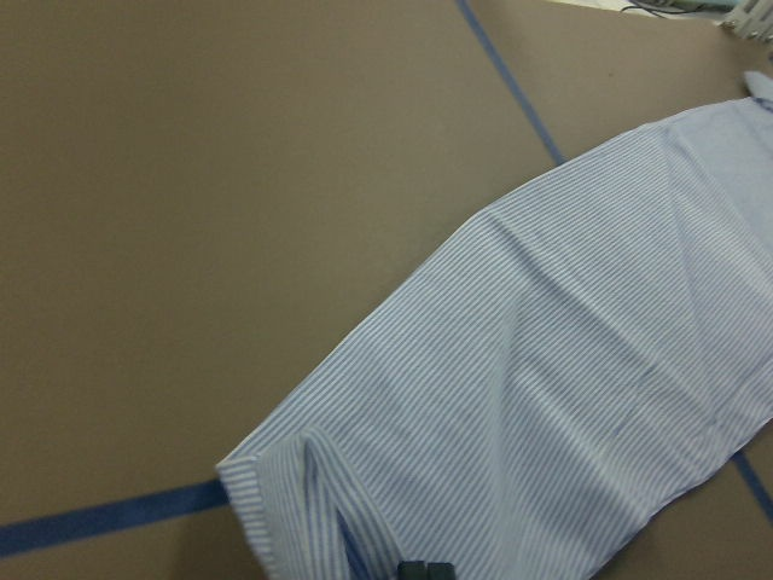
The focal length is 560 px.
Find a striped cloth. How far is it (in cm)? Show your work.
Pixel: (568, 369)
Endpoints: (440, 248), (658, 510)
Span in the image = √((658 − 440)² + (510 − 248)²) = 341 px
Real span ≈ 16.3 cm
Distance from the camera = focal length × real span ÷ span in the image = 560 × 16.3 ÷ 341 = 26.8 cm
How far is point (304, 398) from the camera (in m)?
0.233
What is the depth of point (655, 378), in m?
0.300
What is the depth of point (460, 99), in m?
0.404
